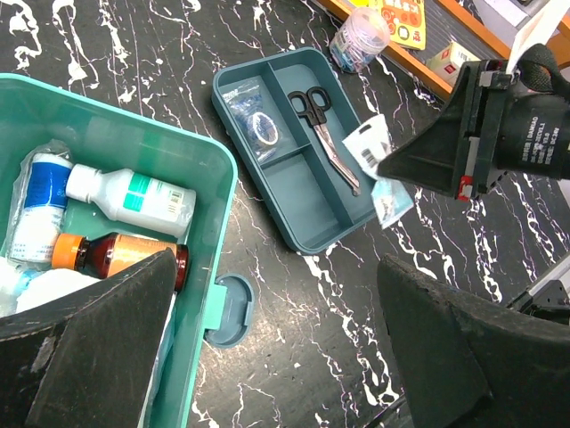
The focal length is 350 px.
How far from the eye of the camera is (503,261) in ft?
1.694

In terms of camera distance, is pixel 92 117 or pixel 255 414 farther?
pixel 255 414

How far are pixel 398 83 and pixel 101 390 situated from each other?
0.526 m

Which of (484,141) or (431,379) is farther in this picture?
(484,141)

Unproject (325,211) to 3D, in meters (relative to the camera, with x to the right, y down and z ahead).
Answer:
(0.054, -0.005, 0.406)

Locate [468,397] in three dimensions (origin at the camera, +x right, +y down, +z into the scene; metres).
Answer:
(0.042, 0.040, 0.076)

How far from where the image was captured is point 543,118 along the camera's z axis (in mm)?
224

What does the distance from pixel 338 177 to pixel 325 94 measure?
0.352ft

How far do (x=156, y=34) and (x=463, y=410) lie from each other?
413 millimetres

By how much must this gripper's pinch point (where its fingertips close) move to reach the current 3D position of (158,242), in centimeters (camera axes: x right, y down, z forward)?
(-9.7, 0.2, 13.9)

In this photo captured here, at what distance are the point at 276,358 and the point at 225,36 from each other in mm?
360

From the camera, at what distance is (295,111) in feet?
1.290

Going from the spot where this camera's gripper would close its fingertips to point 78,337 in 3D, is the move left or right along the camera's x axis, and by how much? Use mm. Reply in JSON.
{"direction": "left", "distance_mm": 43}

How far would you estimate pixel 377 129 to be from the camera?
336 millimetres

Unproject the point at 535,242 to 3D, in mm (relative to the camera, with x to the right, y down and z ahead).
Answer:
(416, 43, 558)

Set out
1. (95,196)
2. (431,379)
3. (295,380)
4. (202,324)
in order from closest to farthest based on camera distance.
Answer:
(431,379) < (202,324) < (95,196) < (295,380)

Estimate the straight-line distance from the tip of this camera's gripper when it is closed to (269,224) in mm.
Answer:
227

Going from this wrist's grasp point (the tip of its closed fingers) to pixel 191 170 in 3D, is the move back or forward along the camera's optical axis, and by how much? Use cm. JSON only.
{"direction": "forward", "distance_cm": 12.3}

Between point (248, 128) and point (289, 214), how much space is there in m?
0.101

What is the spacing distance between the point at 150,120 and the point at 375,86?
1.182 ft

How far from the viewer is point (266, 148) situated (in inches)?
14.96

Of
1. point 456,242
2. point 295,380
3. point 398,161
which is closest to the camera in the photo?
point 398,161

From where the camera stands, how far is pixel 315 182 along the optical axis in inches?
16.12

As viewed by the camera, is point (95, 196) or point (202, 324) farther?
point (95, 196)

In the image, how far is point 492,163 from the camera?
24.4 centimetres

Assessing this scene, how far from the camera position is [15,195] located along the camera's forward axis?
261 mm

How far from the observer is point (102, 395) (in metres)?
0.089
